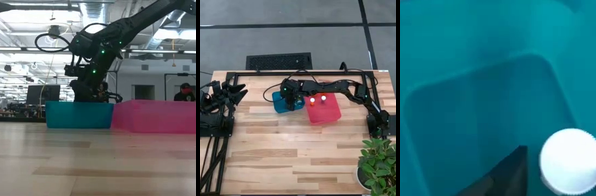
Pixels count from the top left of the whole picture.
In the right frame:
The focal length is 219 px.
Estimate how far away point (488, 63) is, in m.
0.158
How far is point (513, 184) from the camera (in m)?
0.075
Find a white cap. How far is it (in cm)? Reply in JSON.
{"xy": [575, 145], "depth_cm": 9.1}
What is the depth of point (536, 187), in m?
0.146
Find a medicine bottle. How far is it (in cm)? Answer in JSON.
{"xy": [571, 161], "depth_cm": 8.9}
